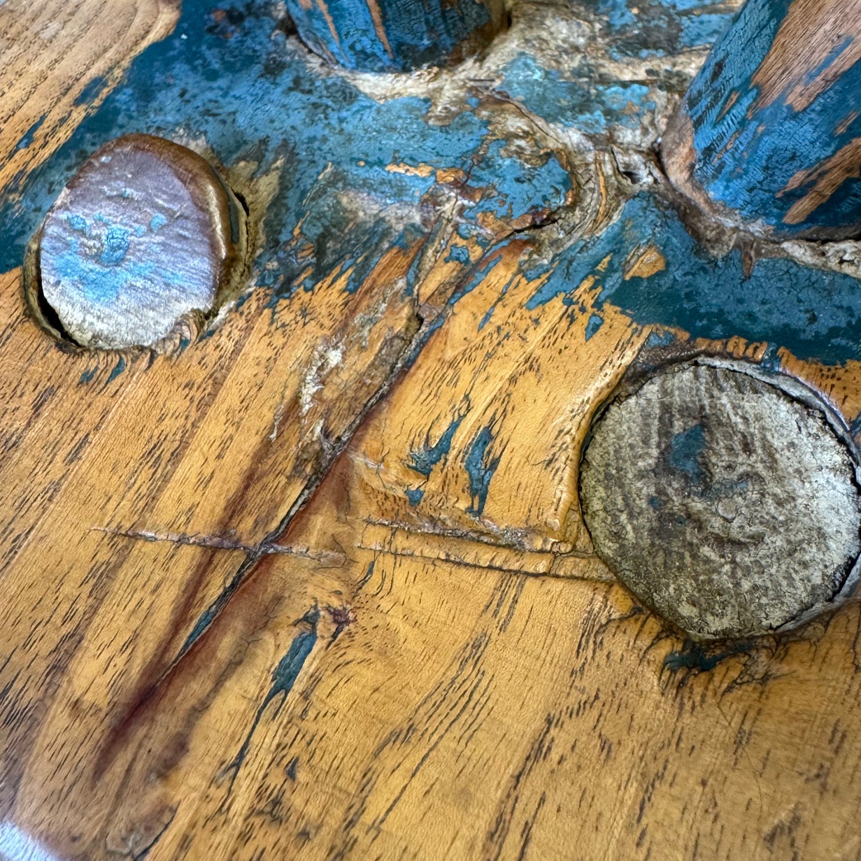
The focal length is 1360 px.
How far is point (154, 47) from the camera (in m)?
0.199
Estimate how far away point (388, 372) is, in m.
0.168
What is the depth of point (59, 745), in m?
0.149
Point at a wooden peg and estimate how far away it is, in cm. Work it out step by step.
Location: (136, 245)
Endpoints: (75, 343), (193, 151)
Size in pixels = √((193 - 75)² + (343 - 151)²) = 225 px
Actual size ≈ 2.9 cm
Distance from the camera = focal length · actual size / size in pixels = 1360 · 2.9 / 225 = 17.5 cm
